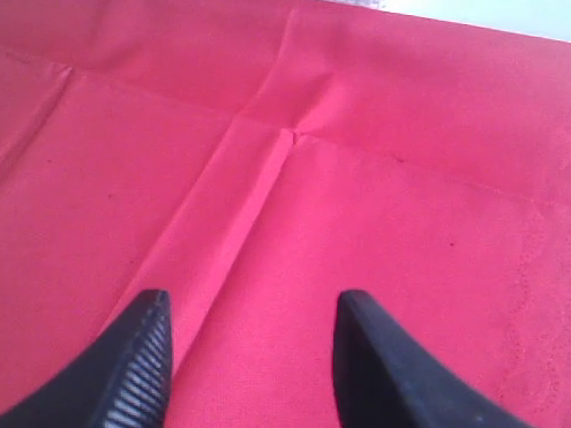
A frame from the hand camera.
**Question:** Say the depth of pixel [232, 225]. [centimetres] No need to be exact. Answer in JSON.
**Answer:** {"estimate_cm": 38}

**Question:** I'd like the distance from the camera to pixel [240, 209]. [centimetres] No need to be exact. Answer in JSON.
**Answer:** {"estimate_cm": 38}

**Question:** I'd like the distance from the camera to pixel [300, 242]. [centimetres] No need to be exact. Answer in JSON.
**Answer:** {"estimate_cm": 37}

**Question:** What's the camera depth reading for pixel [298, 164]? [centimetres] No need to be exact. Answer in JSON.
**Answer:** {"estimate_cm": 39}

